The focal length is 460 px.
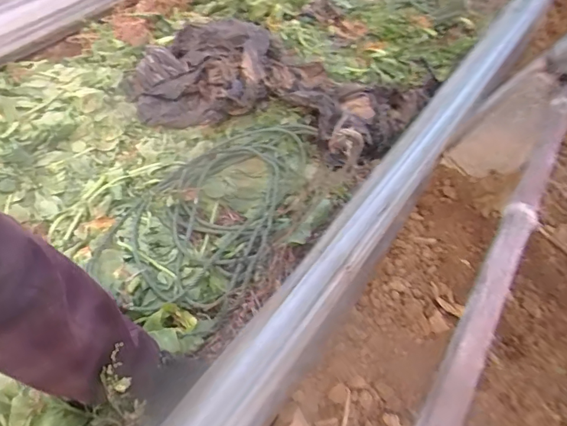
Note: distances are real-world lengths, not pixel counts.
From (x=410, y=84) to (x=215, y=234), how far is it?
0.62m

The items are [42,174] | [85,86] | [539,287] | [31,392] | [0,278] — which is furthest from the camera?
[85,86]

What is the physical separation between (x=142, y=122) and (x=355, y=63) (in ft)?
1.94

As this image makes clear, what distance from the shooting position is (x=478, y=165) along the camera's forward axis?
0.82 m

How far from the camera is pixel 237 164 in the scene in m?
1.05

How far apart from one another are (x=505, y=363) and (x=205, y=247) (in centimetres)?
54.6

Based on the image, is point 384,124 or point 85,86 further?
point 85,86

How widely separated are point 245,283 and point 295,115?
485 mm

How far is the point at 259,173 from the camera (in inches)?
40.50

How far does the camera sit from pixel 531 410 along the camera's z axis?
611 mm

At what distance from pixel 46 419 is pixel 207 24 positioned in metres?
1.09

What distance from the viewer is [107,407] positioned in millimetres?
665

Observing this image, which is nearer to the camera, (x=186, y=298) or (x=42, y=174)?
(x=186, y=298)

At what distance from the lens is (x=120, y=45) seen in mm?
1298

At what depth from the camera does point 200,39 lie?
1279 mm

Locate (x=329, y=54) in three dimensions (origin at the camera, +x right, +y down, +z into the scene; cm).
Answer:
(12.8, -43.7, 127.8)

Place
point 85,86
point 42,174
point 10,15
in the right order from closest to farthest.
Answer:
point 42,174 → point 85,86 → point 10,15

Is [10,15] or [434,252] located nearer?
[434,252]

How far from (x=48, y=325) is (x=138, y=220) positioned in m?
0.48

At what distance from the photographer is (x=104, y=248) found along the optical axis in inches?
33.99

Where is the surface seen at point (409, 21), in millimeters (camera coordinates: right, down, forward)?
(376, -573, 1391)

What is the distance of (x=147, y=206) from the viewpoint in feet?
3.07

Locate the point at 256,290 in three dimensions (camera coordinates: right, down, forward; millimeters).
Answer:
(-45, 127, 759)
